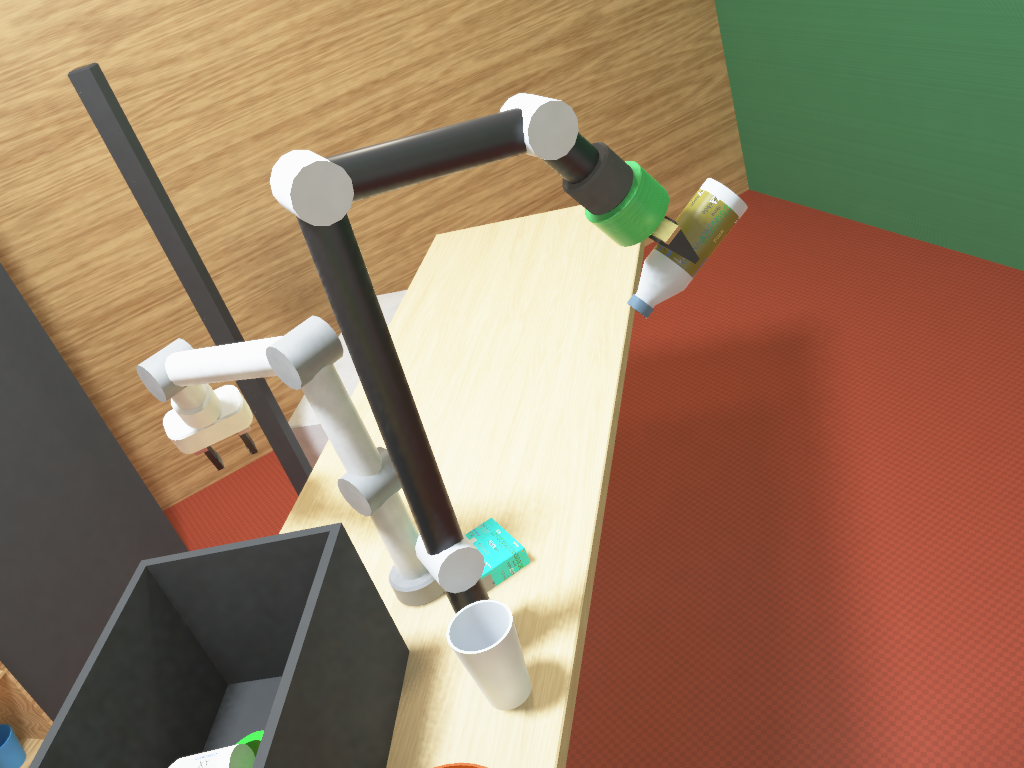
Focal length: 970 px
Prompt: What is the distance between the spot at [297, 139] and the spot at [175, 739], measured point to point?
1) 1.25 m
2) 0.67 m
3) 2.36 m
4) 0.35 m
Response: 3

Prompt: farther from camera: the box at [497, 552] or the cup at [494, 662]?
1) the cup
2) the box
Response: 2

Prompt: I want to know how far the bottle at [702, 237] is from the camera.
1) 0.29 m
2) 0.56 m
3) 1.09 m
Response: 3

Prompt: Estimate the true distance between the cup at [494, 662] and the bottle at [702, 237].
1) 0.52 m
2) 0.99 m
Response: 1

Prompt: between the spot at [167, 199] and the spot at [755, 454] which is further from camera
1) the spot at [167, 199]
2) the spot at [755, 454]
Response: 2

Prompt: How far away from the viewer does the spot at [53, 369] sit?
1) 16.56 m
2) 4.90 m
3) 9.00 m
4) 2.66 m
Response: 4

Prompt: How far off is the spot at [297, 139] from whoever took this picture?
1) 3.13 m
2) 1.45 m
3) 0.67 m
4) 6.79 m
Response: 1

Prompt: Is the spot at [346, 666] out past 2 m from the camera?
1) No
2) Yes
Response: 1

